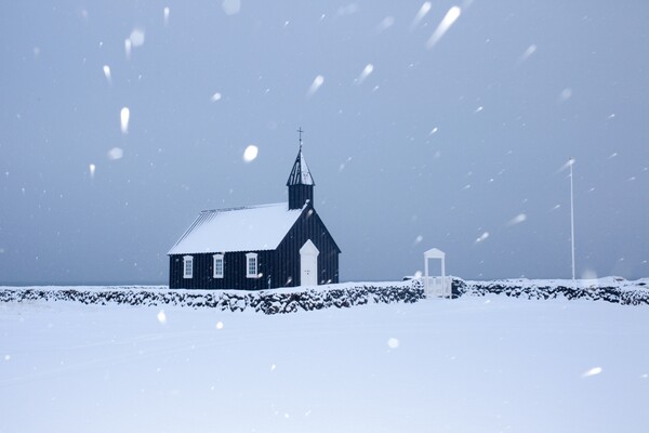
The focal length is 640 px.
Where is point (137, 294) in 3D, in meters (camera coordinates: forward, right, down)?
(38.31, -11.19, 4.70)

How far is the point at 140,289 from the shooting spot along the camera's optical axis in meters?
39.9

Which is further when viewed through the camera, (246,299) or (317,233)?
(317,233)

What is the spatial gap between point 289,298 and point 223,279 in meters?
11.7

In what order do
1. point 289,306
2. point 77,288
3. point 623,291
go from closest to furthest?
point 289,306 < point 623,291 < point 77,288

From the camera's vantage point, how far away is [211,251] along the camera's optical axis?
4156 cm

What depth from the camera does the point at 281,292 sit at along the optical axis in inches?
1178

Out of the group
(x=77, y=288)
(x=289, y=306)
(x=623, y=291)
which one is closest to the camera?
(x=289, y=306)

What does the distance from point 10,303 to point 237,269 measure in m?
15.4

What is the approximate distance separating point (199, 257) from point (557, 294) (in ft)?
78.0

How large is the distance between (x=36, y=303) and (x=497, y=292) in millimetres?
32286

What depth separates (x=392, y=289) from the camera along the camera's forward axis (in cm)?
3947

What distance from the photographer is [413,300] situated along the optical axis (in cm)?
4100

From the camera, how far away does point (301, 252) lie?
3966 centimetres

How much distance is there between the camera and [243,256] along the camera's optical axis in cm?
3975

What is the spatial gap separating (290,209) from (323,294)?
33.0 ft

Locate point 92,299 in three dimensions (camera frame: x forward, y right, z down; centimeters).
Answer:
(4269, -1551, 553)

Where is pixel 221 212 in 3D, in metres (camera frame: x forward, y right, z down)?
(46.59, -7.54, -0.28)

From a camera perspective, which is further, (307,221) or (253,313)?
(307,221)

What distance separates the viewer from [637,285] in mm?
40281

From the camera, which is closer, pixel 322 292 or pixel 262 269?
pixel 322 292

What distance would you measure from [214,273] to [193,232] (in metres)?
5.56

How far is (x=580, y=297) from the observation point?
40.1 meters
